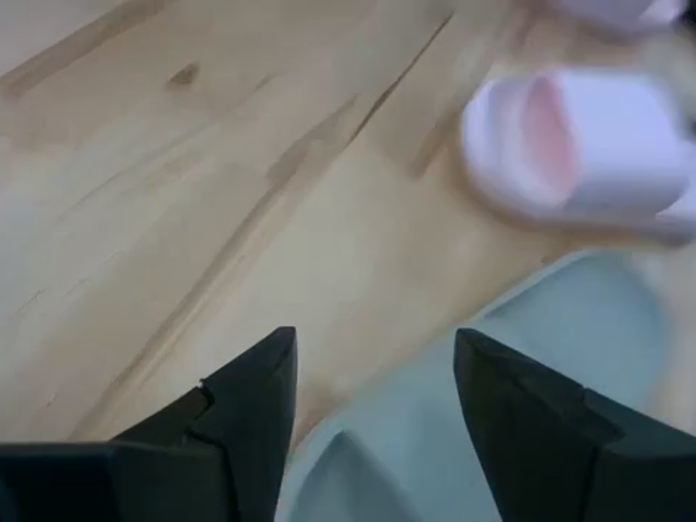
1. What is the distance between the camera and point column 128, row 358? Round it. Say it as you would aloud.
Seven inches.
2. point column 650, row 176 or point column 332, row 367 nearer to camera
Point column 332, row 367.
3. What depth does the camera see point column 583, row 293 at? Round it. Say it as you would aloud.
Ten inches.
4. Does point column 51, row 251 appear closer to the camera than point column 380, row 379 in this picture? Reply YES or NO.
YES.
5. In this picture, how far from the camera is point column 187, row 155? Round it. Say it as you would aloud.
Eight inches.
